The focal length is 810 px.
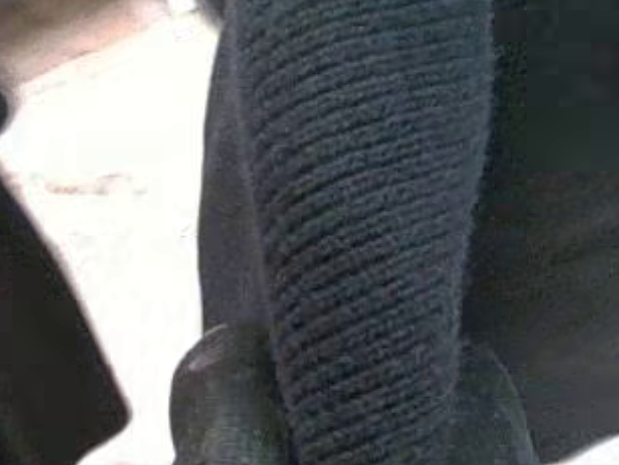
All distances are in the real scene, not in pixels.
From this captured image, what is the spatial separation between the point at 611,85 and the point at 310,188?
44 mm

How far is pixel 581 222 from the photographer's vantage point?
0.321 feet

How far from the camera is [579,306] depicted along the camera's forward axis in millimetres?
104

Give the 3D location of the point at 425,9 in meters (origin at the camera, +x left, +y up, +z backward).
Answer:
(-0.009, 0.017, -0.064)

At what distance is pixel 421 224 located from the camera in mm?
62

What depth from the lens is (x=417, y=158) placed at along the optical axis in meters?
0.062

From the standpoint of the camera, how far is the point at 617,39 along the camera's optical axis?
87mm

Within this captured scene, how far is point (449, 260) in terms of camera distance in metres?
0.063

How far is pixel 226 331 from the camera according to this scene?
8.2 cm

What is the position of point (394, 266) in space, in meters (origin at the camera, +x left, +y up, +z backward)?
(-0.006, -0.003, -0.061)

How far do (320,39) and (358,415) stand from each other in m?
0.028

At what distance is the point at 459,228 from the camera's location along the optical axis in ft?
0.210

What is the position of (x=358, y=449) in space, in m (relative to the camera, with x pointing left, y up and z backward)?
(-0.004, -0.016, -0.059)

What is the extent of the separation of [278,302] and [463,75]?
2.3 centimetres

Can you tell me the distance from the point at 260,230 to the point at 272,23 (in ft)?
0.051

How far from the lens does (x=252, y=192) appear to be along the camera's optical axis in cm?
6.4
